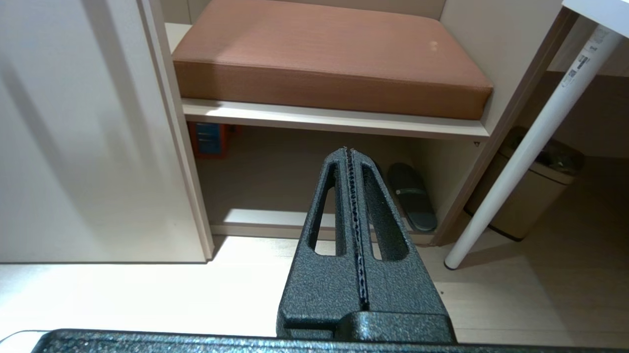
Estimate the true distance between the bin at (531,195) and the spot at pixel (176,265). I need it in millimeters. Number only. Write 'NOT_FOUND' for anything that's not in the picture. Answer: 1032
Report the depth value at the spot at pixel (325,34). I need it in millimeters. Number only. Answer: 797
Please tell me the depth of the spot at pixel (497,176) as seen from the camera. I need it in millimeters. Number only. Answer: 872
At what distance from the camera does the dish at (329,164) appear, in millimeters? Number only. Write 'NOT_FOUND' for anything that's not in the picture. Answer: NOT_FOUND
